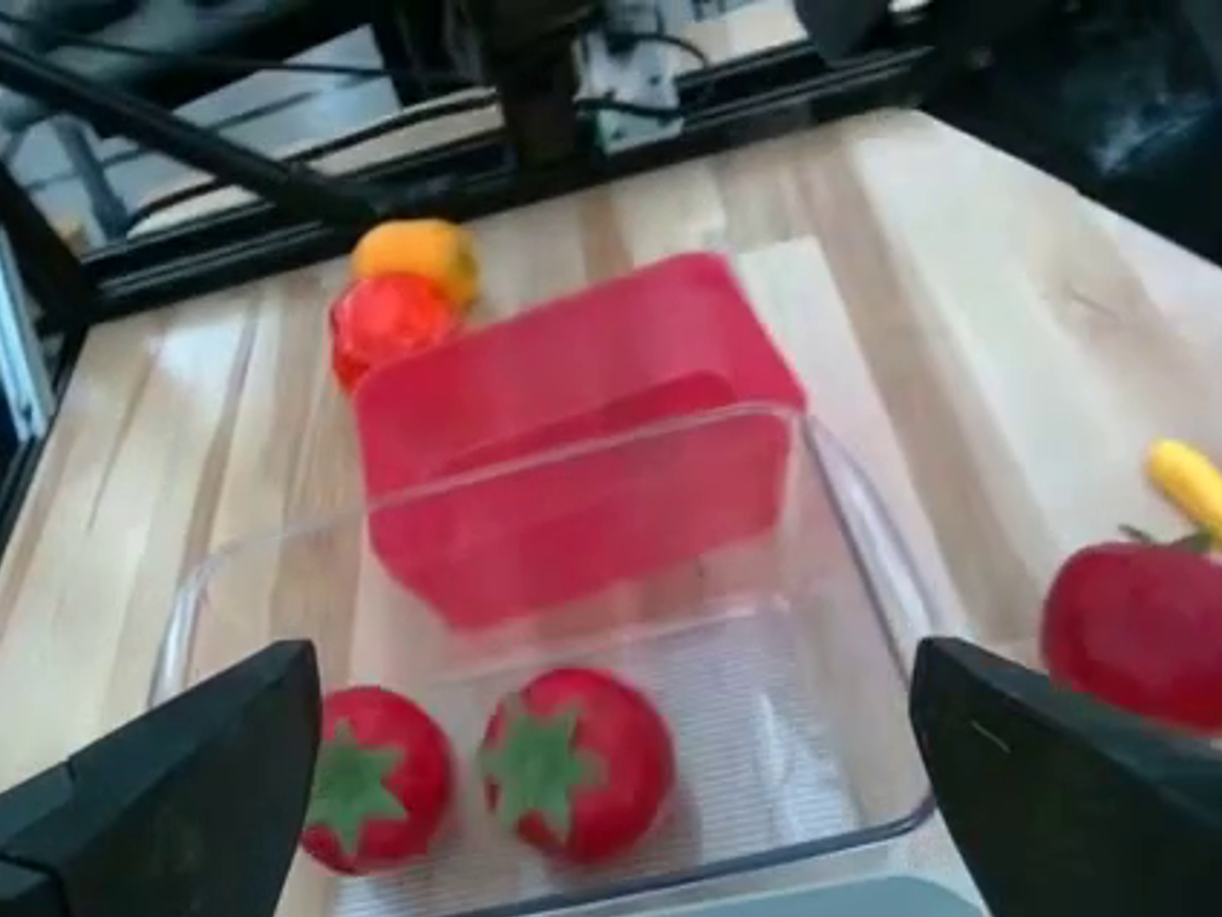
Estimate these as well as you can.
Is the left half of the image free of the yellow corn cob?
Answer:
yes
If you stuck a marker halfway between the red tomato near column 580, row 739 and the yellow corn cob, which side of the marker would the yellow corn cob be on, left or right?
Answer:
right
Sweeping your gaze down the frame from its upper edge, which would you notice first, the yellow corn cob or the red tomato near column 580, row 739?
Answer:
the yellow corn cob
